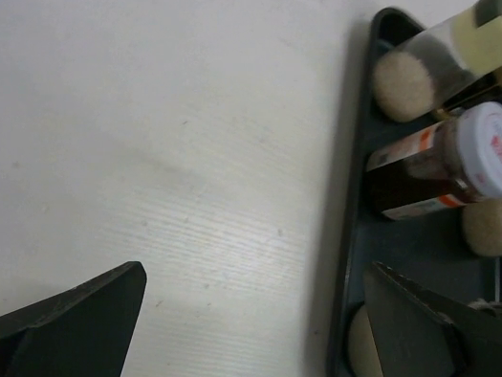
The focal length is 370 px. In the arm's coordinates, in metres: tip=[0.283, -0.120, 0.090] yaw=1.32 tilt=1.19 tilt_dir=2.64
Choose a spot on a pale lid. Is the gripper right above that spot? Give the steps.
Pale lid: pixel (492, 149)
Where the gripper would land: (183, 285)
Gap right in the image ≈ 0.156 m
Gap up in the image ≈ 0.082 m
Image right, in the arm's axes = (cos(yaw), sin(yaw)) = (cos(1.32), sin(1.32)) = (0.248, 0.969)
Image up, in the arm's axes = (-sin(yaw), cos(yaw)) = (-0.969, 0.248)
Move = gap right × image right + gap up × image up = 0.156 × (0.248, 0.969) + 0.082 × (-0.969, 0.248) = (-0.041, 0.171) m
New position = tip + move = (0.283, -0.120) + (-0.041, 0.171) = (0.242, 0.051) m
Length of the move = √((-0.041)² + 0.171²) = 0.176 m
Lined up (within 0.02 m)? 0.176 ≥ 0.02, so no
